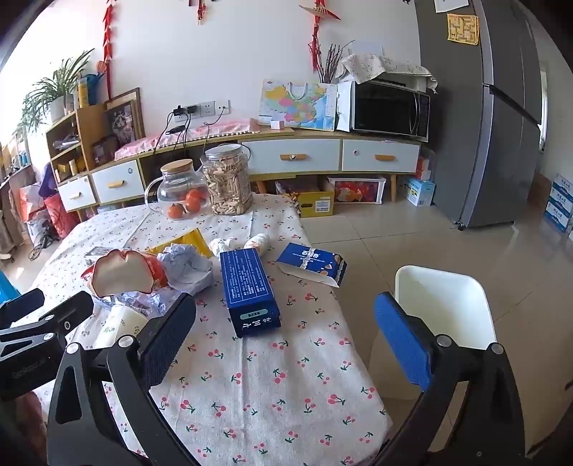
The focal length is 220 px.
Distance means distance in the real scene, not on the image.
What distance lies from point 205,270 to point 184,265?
0.032m

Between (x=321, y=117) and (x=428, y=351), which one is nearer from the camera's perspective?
(x=428, y=351)

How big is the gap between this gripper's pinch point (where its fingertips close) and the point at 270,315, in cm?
12.9

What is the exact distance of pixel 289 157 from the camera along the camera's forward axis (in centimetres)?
99.9

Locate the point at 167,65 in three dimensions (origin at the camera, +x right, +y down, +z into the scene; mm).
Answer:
(-697, -982, 865)

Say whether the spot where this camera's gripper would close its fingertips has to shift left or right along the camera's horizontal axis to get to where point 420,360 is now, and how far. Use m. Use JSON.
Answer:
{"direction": "right", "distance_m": 0.047}

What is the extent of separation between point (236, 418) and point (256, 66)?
1.377m

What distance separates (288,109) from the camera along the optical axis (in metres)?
1.057

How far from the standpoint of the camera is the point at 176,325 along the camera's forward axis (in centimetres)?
8.3

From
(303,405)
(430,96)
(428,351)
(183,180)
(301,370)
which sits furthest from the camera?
(430,96)

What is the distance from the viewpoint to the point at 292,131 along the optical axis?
98.0 cm

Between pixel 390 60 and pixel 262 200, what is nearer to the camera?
pixel 262 200

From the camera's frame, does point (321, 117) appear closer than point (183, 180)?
No

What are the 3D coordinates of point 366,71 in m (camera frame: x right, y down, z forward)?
(0.353, -0.717, 0.736)

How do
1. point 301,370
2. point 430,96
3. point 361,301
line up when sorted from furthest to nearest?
point 430,96 > point 361,301 > point 301,370

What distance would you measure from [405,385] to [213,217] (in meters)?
0.607

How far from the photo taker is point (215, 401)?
6.81 inches

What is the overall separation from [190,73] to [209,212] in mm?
1022

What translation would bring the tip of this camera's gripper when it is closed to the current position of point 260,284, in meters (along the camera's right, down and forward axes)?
(-0.033, 0.025, 0.136)

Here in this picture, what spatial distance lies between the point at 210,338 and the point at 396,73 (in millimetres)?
1163

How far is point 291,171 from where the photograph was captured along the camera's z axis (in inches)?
41.23

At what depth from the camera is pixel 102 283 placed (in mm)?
198

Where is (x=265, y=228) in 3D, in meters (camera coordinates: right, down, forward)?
(-0.043, -0.011, 0.446)

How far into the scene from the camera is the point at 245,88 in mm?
1029

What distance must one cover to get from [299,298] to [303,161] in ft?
2.775

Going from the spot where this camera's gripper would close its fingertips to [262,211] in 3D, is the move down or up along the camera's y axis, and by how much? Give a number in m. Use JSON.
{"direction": "up", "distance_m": 0.089}

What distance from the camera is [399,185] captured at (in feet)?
4.375
